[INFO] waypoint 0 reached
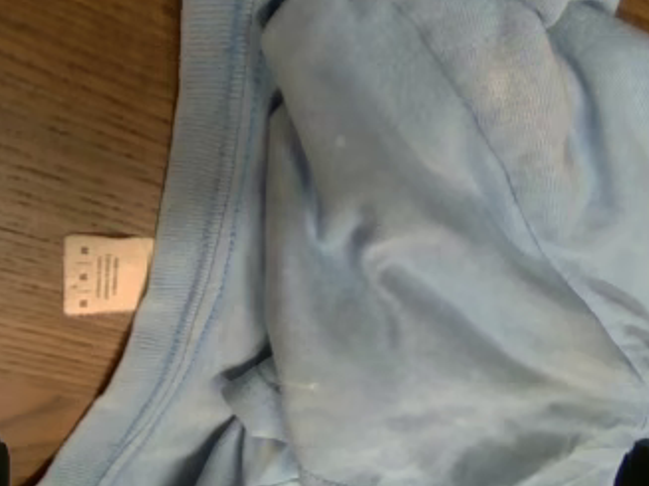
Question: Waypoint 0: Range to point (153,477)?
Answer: 23.8 centimeters

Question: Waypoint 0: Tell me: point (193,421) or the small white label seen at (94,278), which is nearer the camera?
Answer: the small white label seen at (94,278)

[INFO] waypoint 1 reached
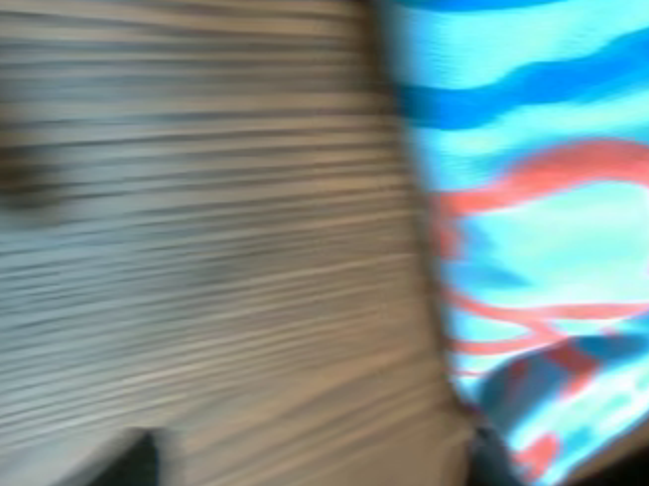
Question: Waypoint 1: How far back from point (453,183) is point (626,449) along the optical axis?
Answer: 26.7 centimeters

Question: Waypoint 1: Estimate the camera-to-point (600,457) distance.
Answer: 38.0 centimeters

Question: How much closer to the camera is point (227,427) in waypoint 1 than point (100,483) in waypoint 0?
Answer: 6.3 centimeters

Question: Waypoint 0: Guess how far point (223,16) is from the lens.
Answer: 15.3 centimeters

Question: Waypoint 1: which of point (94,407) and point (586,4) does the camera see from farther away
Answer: point (94,407)

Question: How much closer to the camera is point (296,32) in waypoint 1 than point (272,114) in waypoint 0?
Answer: 6.7 centimeters

